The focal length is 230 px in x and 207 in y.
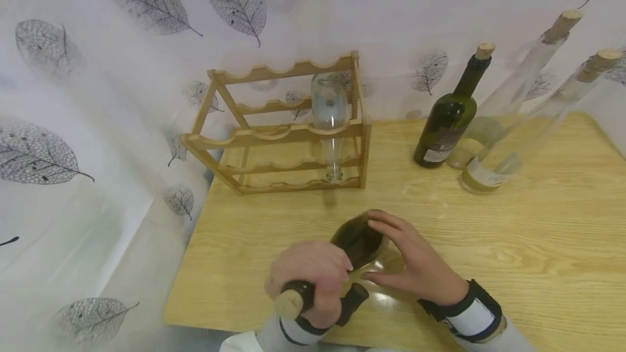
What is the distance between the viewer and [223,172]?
50.0cm

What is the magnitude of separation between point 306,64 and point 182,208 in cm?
47.2

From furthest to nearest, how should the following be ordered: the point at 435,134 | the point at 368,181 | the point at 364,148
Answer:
the point at 368,181, the point at 435,134, the point at 364,148

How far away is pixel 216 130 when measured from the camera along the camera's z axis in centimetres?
69.9

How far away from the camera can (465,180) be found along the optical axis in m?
0.514

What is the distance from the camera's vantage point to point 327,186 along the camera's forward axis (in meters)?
0.568

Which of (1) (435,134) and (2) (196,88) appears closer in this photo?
(1) (435,134)

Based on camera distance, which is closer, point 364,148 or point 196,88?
point 364,148

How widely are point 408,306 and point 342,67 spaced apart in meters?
0.543

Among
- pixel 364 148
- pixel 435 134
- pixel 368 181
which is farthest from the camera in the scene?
pixel 368 181

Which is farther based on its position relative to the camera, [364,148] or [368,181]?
[368,181]

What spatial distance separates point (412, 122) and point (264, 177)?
0.460 meters

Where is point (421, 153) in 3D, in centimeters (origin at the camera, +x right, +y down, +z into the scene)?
(25.8, -6.1, 55.4)

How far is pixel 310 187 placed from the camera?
567 millimetres

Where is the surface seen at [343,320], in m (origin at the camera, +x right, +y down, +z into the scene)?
(0.036, 0.194, 0.280)

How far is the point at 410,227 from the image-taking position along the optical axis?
1.181 feet

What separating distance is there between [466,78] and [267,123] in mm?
708

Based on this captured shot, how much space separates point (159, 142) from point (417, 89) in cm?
61.4

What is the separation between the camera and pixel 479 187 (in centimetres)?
48.6

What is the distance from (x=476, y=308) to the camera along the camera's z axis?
0.993ft

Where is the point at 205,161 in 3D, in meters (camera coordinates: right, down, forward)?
(-0.221, -0.034, 0.473)

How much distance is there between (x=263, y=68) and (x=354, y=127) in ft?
0.906

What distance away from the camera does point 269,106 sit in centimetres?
60.0
